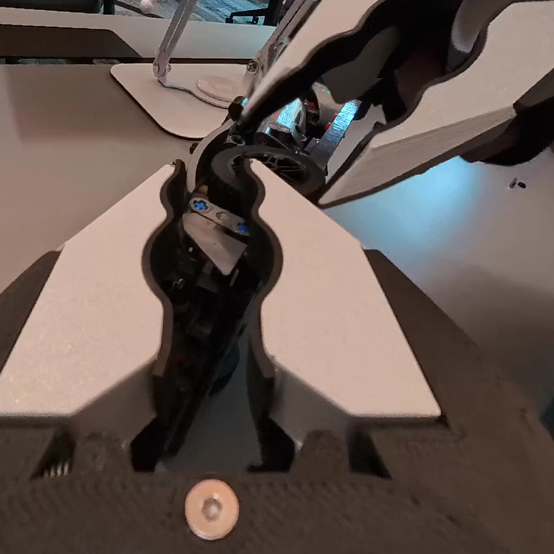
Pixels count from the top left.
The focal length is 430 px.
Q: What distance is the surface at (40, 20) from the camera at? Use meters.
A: Estimated at 0.479 m.
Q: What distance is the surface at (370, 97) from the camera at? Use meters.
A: Estimated at 0.215 m.
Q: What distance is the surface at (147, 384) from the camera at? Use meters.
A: Estimated at 0.070 m.
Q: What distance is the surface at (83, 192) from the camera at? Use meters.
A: Estimated at 0.291 m.
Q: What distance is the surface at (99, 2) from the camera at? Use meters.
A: Estimated at 1.177 m.
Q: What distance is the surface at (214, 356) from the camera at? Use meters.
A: Estimated at 0.146 m.
